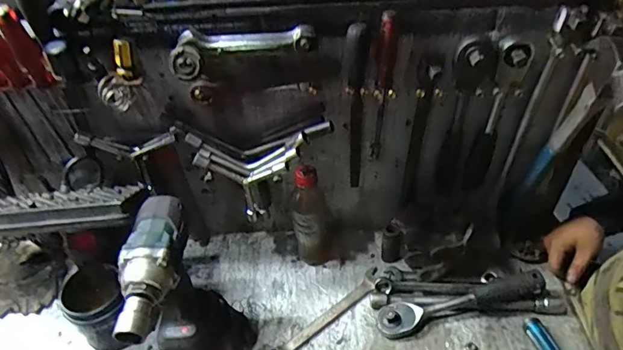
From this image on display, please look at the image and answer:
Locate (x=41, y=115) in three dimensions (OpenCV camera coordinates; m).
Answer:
(-0.374, -0.082, 0.629)

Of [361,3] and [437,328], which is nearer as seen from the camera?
[361,3]

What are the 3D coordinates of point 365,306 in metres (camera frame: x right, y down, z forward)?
(0.081, 0.199, 0.687)

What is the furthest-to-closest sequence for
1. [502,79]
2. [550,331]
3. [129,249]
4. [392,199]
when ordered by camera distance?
1. [392,199]
2. [550,331]
3. [502,79]
4. [129,249]

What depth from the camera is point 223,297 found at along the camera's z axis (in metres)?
0.710

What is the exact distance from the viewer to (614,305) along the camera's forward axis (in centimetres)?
57.7

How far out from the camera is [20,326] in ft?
2.257

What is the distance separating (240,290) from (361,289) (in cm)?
19.1

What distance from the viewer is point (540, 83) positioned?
22.44 inches

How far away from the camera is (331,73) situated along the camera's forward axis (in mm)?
571

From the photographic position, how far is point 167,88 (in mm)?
587

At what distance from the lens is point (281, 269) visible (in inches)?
29.35

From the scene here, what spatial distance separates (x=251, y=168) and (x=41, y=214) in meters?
0.248

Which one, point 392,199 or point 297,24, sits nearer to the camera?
point 297,24

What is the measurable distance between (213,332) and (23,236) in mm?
369

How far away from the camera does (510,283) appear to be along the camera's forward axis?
2.151 feet

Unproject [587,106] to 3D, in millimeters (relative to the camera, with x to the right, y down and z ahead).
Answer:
(305, -76, 504)

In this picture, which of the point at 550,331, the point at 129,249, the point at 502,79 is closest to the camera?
the point at 129,249

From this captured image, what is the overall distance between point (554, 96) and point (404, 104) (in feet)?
0.626

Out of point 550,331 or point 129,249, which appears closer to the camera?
point 129,249

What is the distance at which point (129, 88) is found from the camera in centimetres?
54.4

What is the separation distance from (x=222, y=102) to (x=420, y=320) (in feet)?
1.345

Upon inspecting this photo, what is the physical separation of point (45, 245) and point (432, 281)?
24.97 inches
